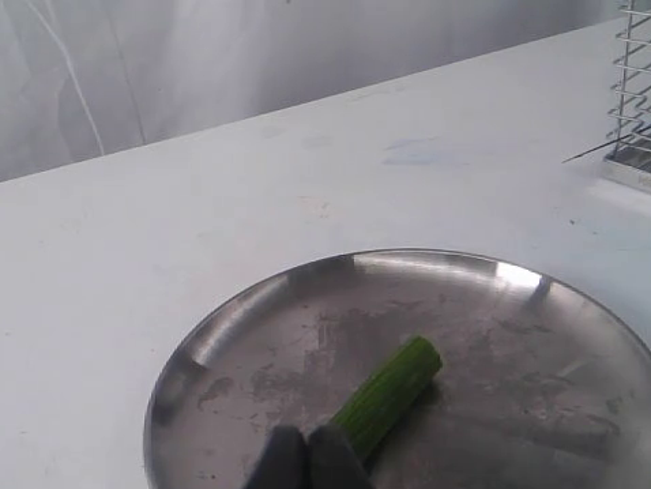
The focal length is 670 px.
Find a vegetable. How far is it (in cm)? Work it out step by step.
Position in the image: (391, 388)
Opposite edges: (369, 377), (407, 411)
Span in the image = sqrt((407 - 369)**2 + (411 - 377)**2) = 51 px
Real span ~ 2.5 cm
Depth = focal length * real span / span in the image = 670 * 2.5 / 51 = 32.8 cm
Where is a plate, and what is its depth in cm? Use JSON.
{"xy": [531, 470], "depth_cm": 29.9}
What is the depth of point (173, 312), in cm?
43.8
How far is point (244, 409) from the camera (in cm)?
35.2
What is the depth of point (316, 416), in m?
0.343
